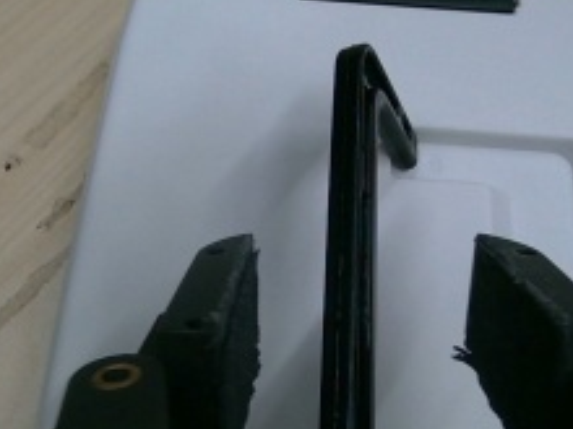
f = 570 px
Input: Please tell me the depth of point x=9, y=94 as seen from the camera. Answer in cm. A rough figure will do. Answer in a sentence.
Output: Point x=9, y=94 sits 20 centimetres from the camera.
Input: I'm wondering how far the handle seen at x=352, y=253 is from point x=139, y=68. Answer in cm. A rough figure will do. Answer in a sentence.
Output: Between point x=139, y=68 and the handle seen at x=352, y=253, the distance is 10 centimetres.
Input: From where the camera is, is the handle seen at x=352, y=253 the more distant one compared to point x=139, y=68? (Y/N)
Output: N
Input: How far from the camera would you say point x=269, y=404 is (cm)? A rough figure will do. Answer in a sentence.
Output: The range from the camera to point x=269, y=404 is 14 centimetres.
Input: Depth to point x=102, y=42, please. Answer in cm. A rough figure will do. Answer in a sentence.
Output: Measured from the camera, point x=102, y=42 is 21 centimetres away.
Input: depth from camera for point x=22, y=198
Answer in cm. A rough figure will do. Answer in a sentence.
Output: Point x=22, y=198 has a depth from the camera of 18 centimetres.
